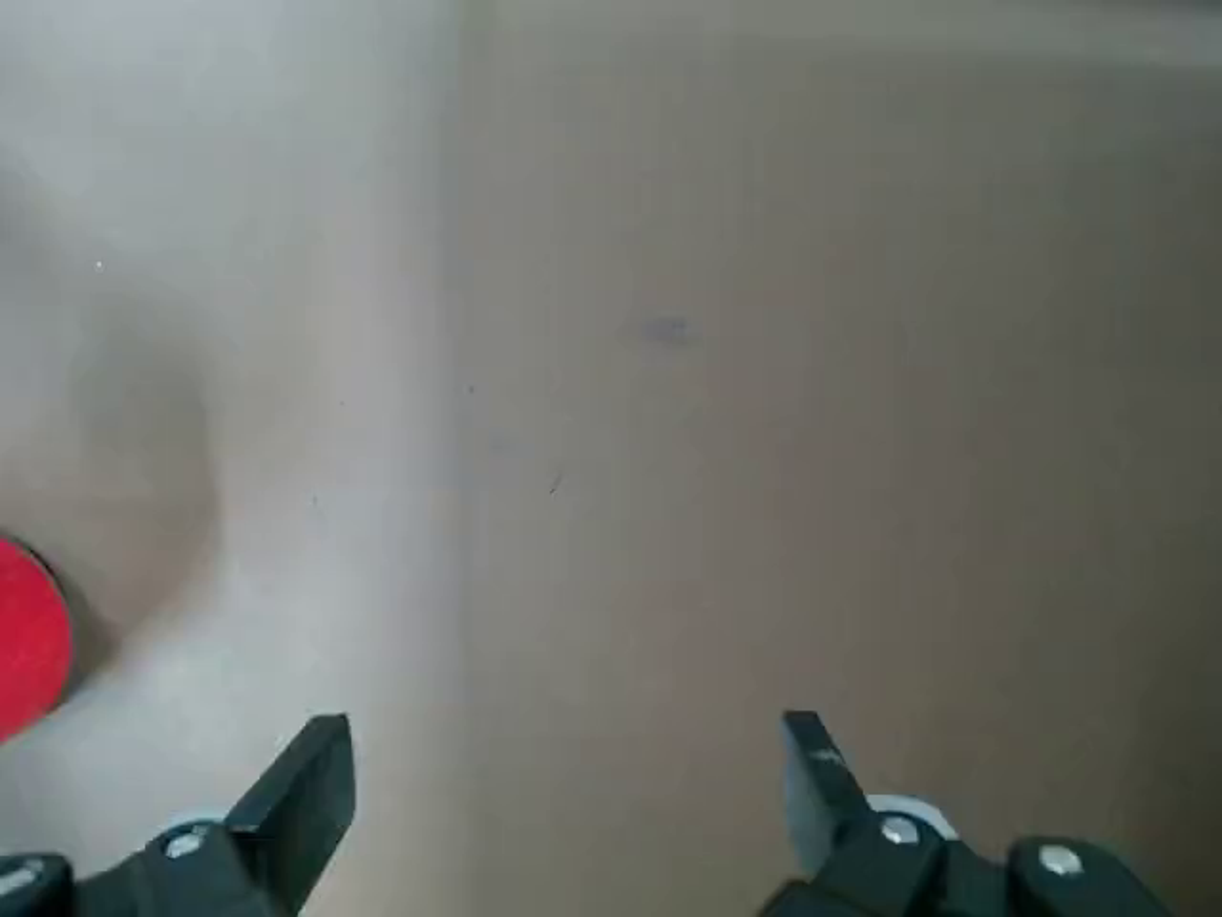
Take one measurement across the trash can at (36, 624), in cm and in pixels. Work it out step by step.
Real size ≈ 12.8 cm
Edge pixels: (36, 556), (36, 721)
Size in pixels = 721 − 556 = 165 px
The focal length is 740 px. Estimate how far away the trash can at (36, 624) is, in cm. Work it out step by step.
Distance from the camera = focal length × real size / size in pixels = 740 × 12.8 / 165 = 57.4 cm
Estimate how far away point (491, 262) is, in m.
0.582
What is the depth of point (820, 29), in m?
0.571
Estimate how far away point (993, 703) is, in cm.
64.2
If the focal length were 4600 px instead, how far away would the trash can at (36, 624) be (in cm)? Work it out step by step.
Distance from the camera = focal length × real size / size in pixels = 4600 × 12.8 / 165 = 356.8 cm
